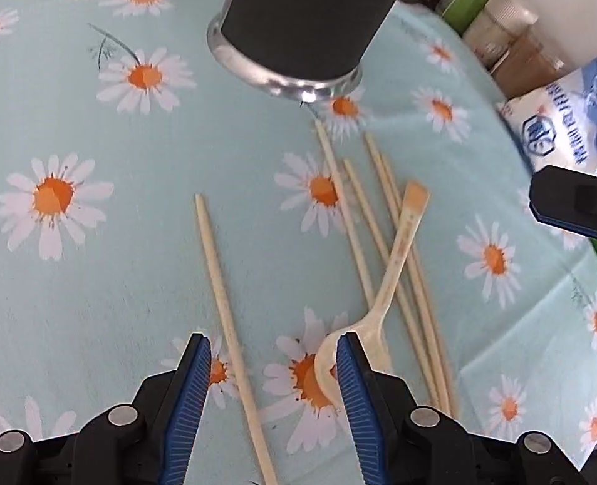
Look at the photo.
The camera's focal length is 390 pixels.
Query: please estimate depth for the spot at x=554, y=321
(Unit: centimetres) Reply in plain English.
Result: Along the camera's viewing axis, the spot at x=554, y=321 is 25.2 centimetres out.
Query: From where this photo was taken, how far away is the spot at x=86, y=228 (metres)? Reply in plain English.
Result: Seen from the camera, the spot at x=86, y=228 lies at a depth of 0.168 metres.
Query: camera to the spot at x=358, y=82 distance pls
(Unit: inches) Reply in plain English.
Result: In camera coordinates, the spot at x=358, y=82 has a depth of 10.9 inches.
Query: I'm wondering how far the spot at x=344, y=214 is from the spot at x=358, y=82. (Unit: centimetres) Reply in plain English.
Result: The vector from the spot at x=358, y=82 to the spot at x=344, y=214 has a length of 12.3 centimetres.
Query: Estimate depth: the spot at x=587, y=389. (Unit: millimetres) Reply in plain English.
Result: The range from the camera to the spot at x=587, y=389 is 240 millimetres.
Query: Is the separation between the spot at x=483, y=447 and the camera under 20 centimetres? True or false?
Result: true
